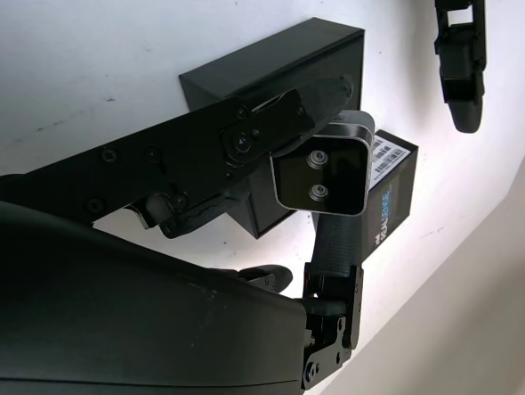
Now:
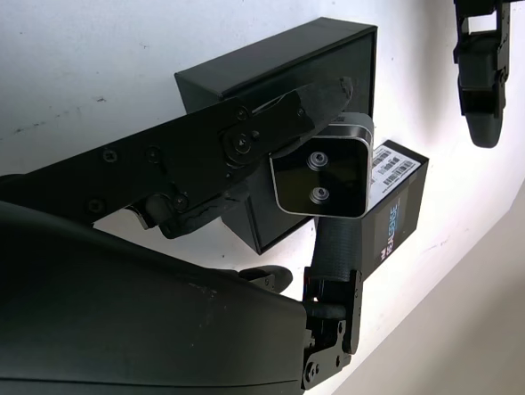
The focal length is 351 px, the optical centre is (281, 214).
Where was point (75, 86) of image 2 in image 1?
[88, 89]
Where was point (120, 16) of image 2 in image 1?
[127, 24]
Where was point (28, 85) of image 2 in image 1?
[48, 88]
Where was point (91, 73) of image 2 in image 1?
[102, 76]
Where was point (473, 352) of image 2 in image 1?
[471, 336]
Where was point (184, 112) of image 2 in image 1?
[186, 111]
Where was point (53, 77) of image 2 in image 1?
[69, 81]
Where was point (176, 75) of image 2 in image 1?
[180, 77]
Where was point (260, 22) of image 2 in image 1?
[253, 24]
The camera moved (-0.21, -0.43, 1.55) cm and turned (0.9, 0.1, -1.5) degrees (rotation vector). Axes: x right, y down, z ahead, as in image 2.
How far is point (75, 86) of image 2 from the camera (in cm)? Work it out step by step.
Match in image 1: (88, 89)
Lens distortion: small
Without the rotation = (88, 89) rotated by (-0.9, -0.1, 1.5) degrees = (92, 90)
Parallax in x = 92 - 75 = 17 px
Pixels from centre = 92 - 281 = -189 px
Depth = (focal length · move right - pixels from centre · move ahead) / parallax = (351 · (-0.21) - (-189) · 1.55) / 17 = (-73.71 - (-292.95)) / 17 = 219.24 / 17 = 12.9 cm
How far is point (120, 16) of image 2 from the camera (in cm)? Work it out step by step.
Match in image 1: (127, 24)
Lens distortion: small
Without the rotation = (127, 24) rotated by (-0.9, -0.1, 1.5) degrees = (132, 27)
Parallax in x = 132 - 120 = 12 px
Pixels from centre = 132 - 281 = -149 px
Depth = (focal length · move right - pixels from centre · move ahead) / parallax = (351 · (-0.21) - (-149) · 1.55) / 12 = (-73.71 - (-230.95)) / 12 = 157.24 / 12 = 13.1 cm
